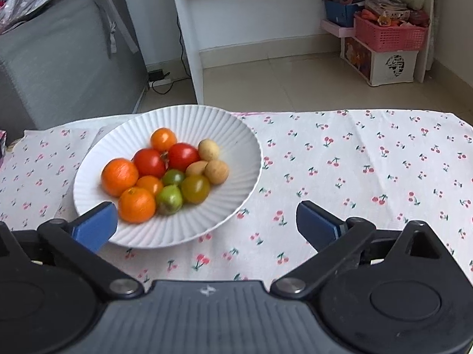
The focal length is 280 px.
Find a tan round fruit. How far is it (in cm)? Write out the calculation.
Location: (216, 170)
Opposite edges: (208, 163), (225, 180)
Size in the image = √((225 - 208)² + (180 - 163)²) = 24 px
True size ≈ 2.5 cm
Depth = focal length × true size / size in the image = 280 × 2.5 / 24 = 29.2 cm
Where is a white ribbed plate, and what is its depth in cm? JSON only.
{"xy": [193, 124], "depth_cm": 36.2}
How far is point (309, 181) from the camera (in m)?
0.298
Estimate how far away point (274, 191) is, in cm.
29.9
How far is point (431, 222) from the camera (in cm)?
21.0
